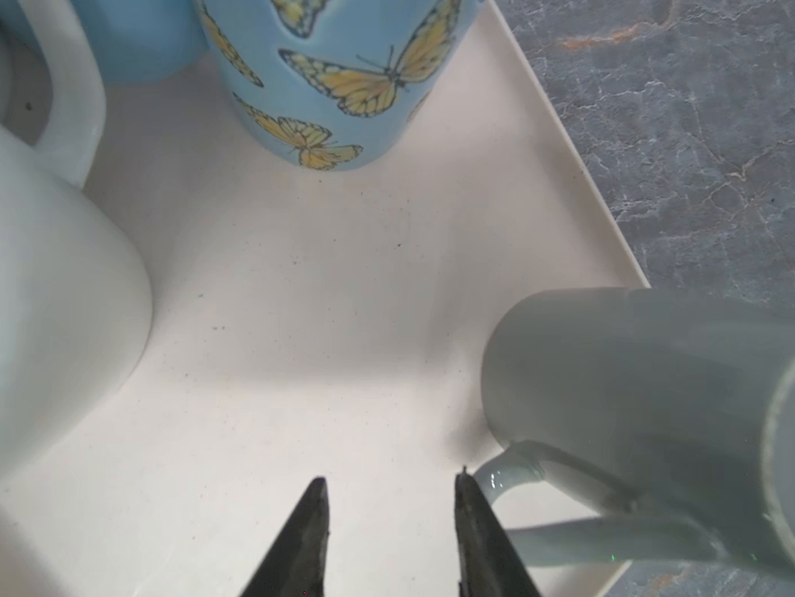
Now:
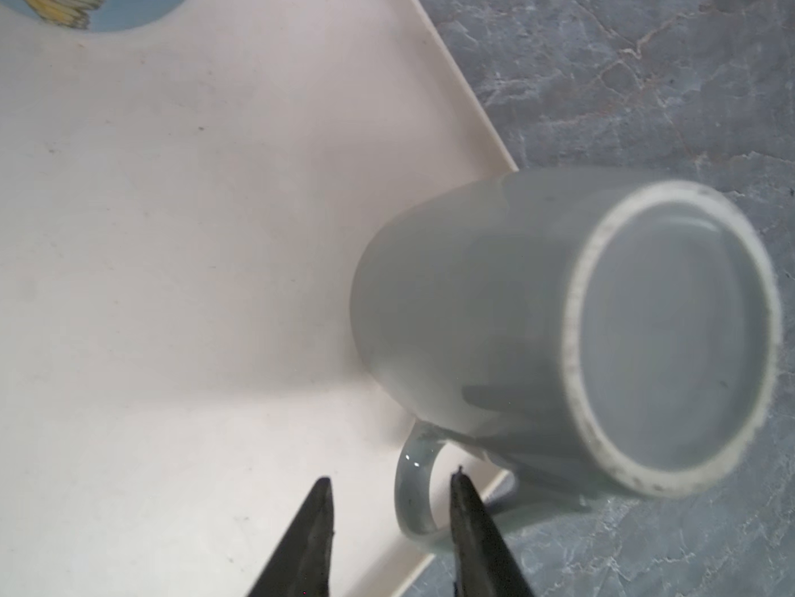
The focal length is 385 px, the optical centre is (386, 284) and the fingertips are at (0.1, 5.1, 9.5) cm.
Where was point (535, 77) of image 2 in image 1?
[656, 198]
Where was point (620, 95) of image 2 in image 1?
[727, 213]
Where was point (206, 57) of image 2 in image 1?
[406, 188]
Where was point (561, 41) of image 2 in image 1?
[678, 167]
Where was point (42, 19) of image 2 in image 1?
[300, 165]
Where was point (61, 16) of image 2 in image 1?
[317, 164]
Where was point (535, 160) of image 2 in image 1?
[655, 270]
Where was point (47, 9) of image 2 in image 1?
[312, 161]
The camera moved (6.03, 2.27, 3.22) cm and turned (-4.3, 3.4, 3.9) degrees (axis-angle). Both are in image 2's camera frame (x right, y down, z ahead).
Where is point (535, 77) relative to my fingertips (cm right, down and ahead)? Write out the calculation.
Same point in image 1: (656, 198)
Lens distortion: small
Without the rotation = (656, 198) rotated by (4.3, -3.4, -3.9) degrees = (621, 154)
Disparity in x = 621 - 535 = 86 px
Pixels from centre = 621 - 386 = 235 px
Depth = (focal length * move right - pixels from centre * move ahead) / disparity = (385 * 6.03 - 235 * 3.22) / 86 = (2321.55 - 756.7) / 86 = 1564.85 / 86 = 18.2 cm
Right of the camera ~ 7.0 cm
Down from the camera ~ -9.2 cm
From the fingertips = (right, down, depth) - fingertips = (7.0, -9.2, 18.2) - (0.1, 5.1, 9.5) = (6.9, -14.3, 8.7) cm
If I closed now, would that point be between the fingertips? no
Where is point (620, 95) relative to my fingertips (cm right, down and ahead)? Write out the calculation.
Same point in image 1: (727, 213)
Lens distortion: small, but non-square pixels can throw off triangulation
Depth ~ 19.8 cm
Right of the camera ~ 12.0 cm
Down from the camera ~ -9.1 cm
From the fingertips = (right, down, depth) - fingertips = (12.0, -9.1, 19.8) - (0.1, 5.1, 9.5) = (11.9, -14.2, 10.3) cm
If I closed now, would that point be between the fingertips? no
